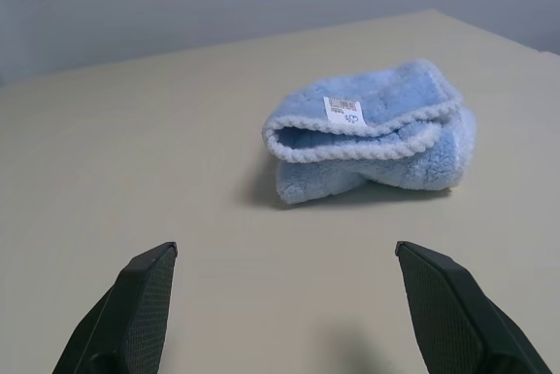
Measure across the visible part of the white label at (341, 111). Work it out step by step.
Physical size ≈ 2.0 cm
Edge pixels: (325, 109), (361, 114)
Size in the image = √((361 - 325)² + (114 - 109)²) = 36 px
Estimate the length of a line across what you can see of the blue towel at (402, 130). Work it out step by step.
Physical size ≈ 11.5 cm
Edge pixels: (276, 155), (473, 116)
Size in the image = √((473 - 276)² + (155 - 116)²) = 201 px
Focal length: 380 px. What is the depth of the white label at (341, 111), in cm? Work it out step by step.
Depth = focal length · physical size / size in the image = 380 · 2.0 / 36 = 21.1 cm
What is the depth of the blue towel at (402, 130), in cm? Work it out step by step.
Depth = focal length · physical size / size in the image = 380 · 11.5 / 201 = 21.7 cm
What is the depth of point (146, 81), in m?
0.565
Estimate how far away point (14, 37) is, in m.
0.734
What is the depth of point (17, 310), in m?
0.193
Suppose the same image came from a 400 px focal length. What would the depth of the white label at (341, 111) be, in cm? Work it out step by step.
Depth = focal length · physical size / size in the image = 400 · 2.0 / 36 = 22.2 cm
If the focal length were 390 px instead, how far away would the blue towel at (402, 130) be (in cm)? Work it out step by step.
Depth = focal length · physical size / size in the image = 390 · 11.5 / 201 = 22.3 cm
